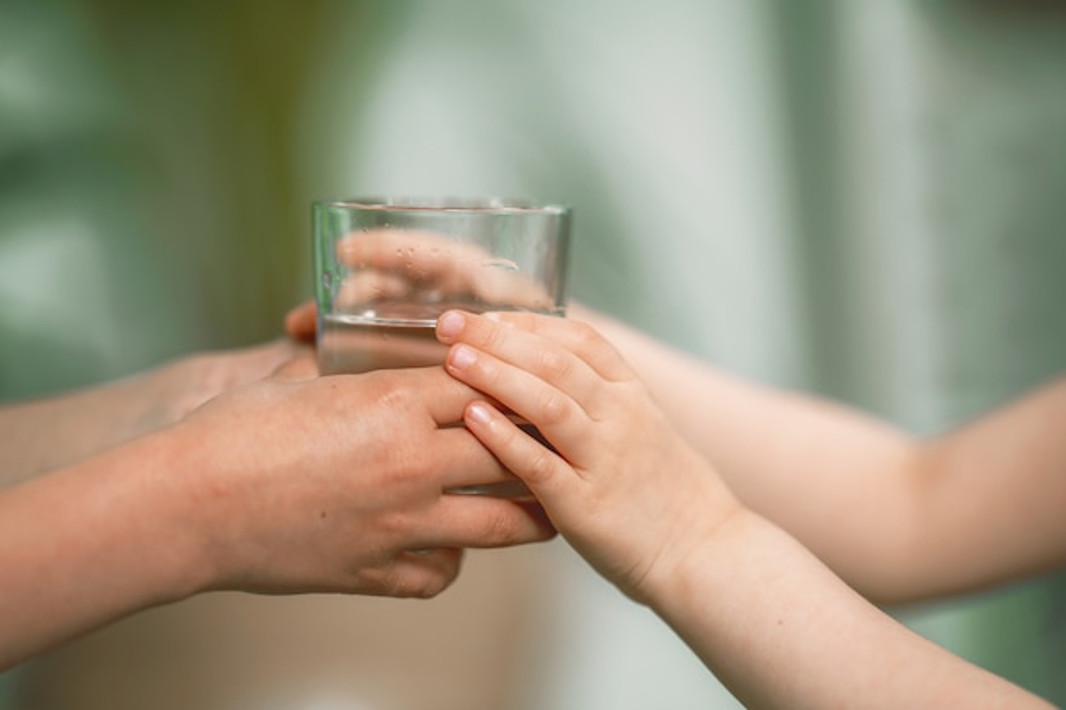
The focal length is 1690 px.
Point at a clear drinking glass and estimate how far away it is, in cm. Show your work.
Pixel: (429, 276)
Edges: (317, 300), (569, 242)
Apparent size = sqrt((569 - 317)^2 + (300 - 242)^2) = 259 px
True size ≈ 7.6 cm
Distance from the camera = focal length * true size / apparent size = 1690 * 7.6 / 259 = 49.6 cm
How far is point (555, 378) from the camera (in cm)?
48.4
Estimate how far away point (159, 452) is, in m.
0.462
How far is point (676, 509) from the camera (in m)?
0.507
